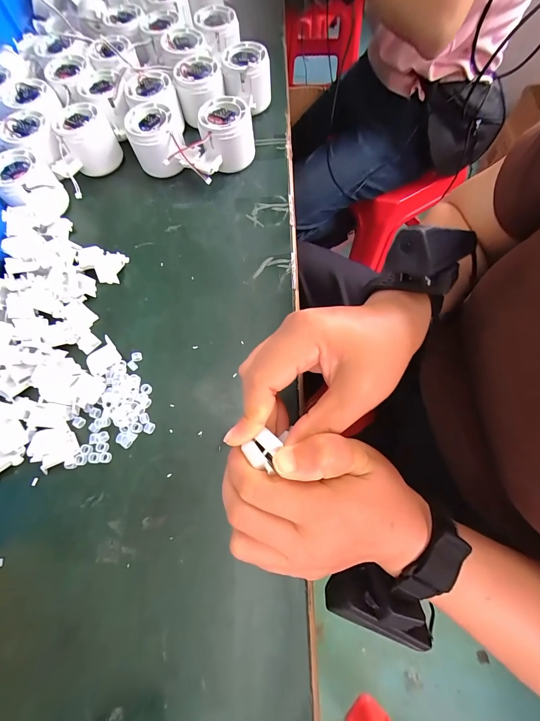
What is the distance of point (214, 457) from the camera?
0.258 meters

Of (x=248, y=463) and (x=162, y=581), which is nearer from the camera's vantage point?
(x=248, y=463)

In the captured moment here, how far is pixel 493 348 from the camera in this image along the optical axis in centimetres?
22.1

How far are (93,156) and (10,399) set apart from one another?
11.02 inches

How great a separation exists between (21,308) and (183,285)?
154mm

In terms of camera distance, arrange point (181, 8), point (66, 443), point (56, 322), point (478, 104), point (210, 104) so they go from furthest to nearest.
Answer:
point (478, 104)
point (181, 8)
point (210, 104)
point (56, 322)
point (66, 443)

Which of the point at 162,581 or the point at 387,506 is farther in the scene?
the point at 162,581

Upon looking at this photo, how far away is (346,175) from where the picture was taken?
663 millimetres

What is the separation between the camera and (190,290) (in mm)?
316

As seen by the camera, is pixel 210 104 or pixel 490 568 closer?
pixel 490 568

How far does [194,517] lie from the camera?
0.243 m

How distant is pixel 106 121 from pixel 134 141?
6.0 cm

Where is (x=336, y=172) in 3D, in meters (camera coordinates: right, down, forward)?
(0.144, -0.404, 0.663)

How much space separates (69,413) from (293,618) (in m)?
0.242

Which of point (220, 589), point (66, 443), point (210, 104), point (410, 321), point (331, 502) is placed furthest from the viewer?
point (210, 104)

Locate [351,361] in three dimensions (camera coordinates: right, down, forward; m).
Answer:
(0.046, 0.001, 0.175)

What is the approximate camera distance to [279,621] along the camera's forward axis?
0.218 metres

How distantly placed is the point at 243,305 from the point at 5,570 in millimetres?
287

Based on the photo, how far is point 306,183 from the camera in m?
0.660

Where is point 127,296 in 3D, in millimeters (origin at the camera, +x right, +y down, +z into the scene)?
(-146, -66, 317)

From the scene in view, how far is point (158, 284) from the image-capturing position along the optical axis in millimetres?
322

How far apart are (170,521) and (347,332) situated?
0.198 m

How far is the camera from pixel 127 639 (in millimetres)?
217
